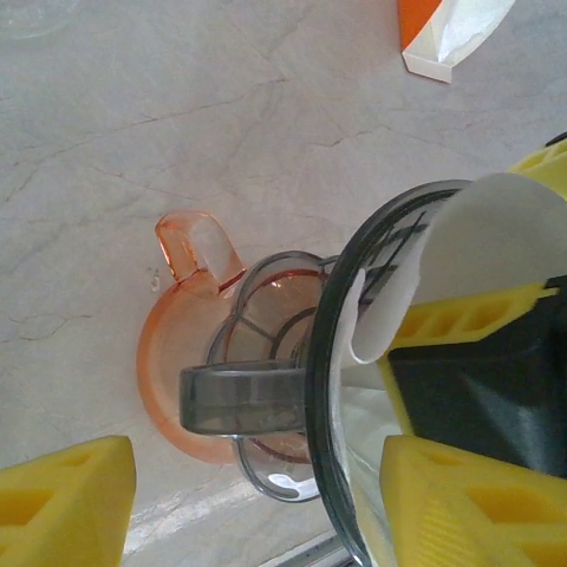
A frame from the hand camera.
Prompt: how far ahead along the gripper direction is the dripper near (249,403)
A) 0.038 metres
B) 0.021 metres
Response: B

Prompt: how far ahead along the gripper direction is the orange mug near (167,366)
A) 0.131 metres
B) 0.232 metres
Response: A

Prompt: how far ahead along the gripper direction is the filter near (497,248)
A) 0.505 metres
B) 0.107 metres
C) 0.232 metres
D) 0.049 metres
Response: D

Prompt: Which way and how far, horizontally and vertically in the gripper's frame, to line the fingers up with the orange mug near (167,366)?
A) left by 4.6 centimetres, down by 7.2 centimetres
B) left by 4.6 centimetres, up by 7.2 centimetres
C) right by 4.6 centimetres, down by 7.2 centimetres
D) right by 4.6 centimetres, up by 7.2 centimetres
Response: A

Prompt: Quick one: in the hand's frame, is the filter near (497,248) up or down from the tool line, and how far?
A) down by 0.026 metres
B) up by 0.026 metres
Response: B

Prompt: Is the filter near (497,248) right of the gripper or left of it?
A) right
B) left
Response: A

